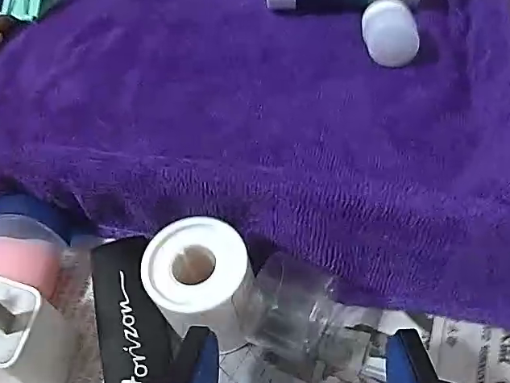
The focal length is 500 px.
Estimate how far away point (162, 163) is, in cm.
13.4
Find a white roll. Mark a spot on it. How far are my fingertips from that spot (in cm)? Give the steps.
Where the fingertips would meet: pixel (305, 351), depth ≈ 12.9 cm
White roll: pixel (194, 276), depth ≈ 13.3 cm
Forward = object depth - fingertip depth = 13.3 - 12.9 = 0.4 cm
Right of the fingertips ≈ -3.0 cm
Down from the fingertips ≈ -2.0 cm
Total distance = √(forward² + right² + down²) = √(0.4² + (-3.0)² + (-2.0)²) = 3.6 cm
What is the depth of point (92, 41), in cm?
23.2
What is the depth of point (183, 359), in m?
0.099
